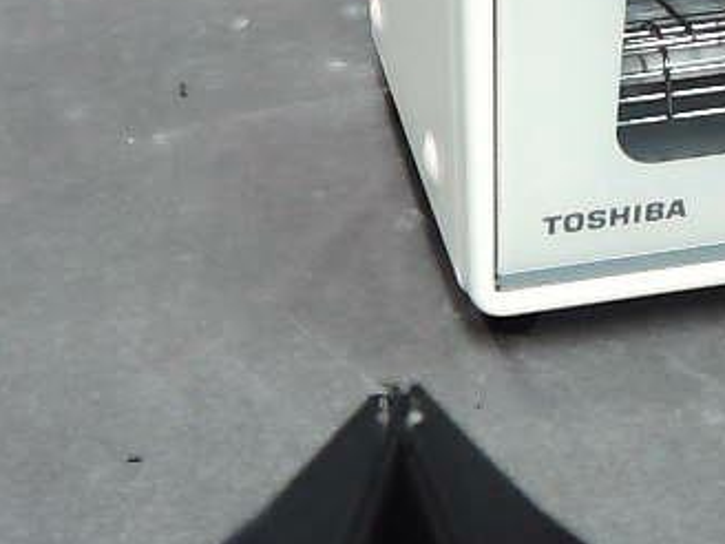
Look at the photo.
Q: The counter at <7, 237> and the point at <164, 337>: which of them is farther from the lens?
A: the counter at <7, 237>
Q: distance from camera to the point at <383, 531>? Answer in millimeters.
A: around 104 millimeters
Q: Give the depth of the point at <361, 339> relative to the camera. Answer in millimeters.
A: around 325 millimeters
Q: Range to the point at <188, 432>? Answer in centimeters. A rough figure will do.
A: around 30 centimeters
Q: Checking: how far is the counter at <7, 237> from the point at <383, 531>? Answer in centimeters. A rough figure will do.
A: around 32 centimeters
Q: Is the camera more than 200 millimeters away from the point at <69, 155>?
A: yep
